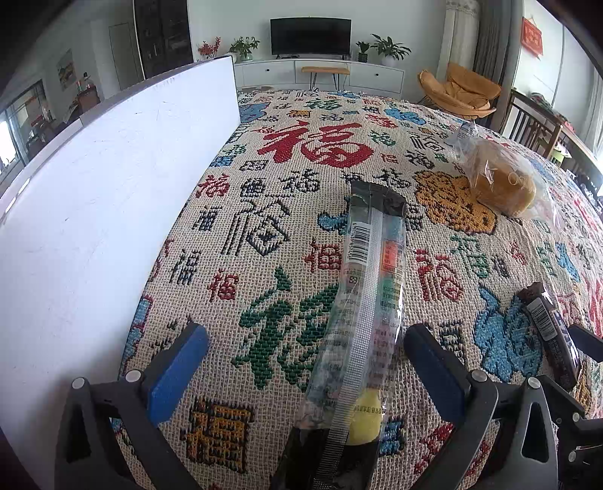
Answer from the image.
Is distance camera to the spot at pixel (209, 363) smaller than 0.15 metres? Return a boolean.
True
Which sits in front relative to the camera, the spot at pixel (272, 218) or the spot at pixel (445, 170)?
The spot at pixel (272, 218).
Where along the depth axis is the spot at pixel (208, 202), counting from the camera? Answer in metres.
0.170 metres.
What's the distance to the spot at pixel (224, 443) from the camera position? Answer in metres.
0.078 metres.
I'd like the distance from the camera to the spot at pixel (184, 232). Answer in metres.
0.152 metres.
What's the range from the camera to the spot at pixel (406, 228)? Answer in metres.
0.155 metres.
Estimate, in the real 3D scene, the distance from the spot at pixel (272, 218) to the spot at pixel (184, 232). Answer in metres.
0.065 metres.
